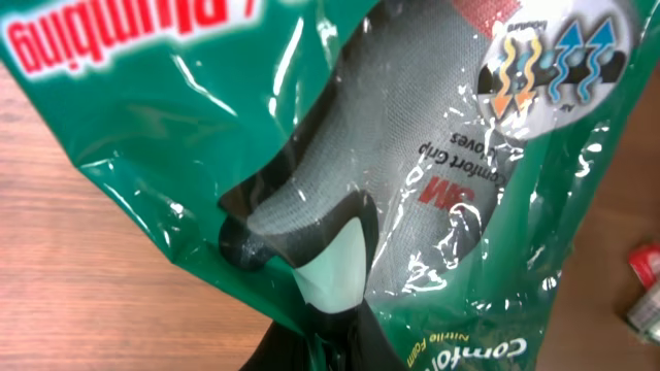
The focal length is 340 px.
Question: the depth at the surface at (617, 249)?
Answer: Its depth is about 31.4 centimeters.

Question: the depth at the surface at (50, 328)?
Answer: Its depth is about 21.5 centimeters.

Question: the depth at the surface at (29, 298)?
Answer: Its depth is about 21.0 centimeters.

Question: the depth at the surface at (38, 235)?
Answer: Its depth is about 20.5 centimeters.

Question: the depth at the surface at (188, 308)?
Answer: Its depth is about 23.3 centimeters.

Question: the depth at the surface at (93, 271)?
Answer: Its depth is about 21.5 centimeters.

